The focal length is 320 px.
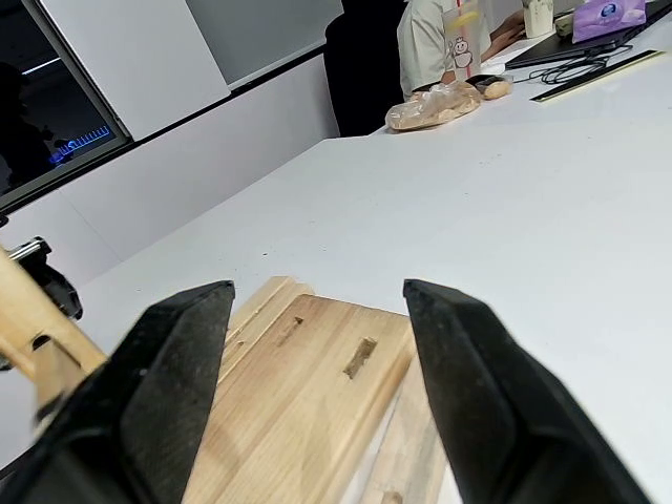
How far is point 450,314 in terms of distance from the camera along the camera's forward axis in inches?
2.81

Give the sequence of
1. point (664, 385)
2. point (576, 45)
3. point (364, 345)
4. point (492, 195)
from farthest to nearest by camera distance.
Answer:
point (576, 45) > point (492, 195) > point (364, 345) > point (664, 385)

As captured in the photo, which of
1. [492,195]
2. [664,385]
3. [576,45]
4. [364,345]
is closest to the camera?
[664,385]

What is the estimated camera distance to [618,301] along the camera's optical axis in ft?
0.681

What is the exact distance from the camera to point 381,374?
21.4 cm

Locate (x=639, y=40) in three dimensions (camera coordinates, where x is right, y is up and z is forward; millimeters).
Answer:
(550, 409, 547)

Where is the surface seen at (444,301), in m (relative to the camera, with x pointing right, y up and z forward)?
(0.027, -0.008, 0.076)

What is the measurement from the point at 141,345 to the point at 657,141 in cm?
46.6

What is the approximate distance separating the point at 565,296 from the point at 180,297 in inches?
9.93

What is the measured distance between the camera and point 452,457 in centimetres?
7.3

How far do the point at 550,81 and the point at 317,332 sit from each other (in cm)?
61.3

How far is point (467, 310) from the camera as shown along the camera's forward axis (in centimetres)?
7.1

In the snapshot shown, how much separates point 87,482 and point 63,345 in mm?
176

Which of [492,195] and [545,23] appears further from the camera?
[545,23]

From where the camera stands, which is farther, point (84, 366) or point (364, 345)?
point (364, 345)

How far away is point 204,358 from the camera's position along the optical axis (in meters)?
0.080

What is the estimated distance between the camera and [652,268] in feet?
0.706

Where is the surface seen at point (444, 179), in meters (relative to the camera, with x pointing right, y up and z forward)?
(0.156, 0.125, 0.437)

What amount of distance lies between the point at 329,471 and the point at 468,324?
152 mm

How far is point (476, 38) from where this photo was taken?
0.671m

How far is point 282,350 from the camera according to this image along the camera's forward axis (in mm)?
272

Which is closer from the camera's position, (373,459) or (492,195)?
(373,459)

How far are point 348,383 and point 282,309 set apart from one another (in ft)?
0.414
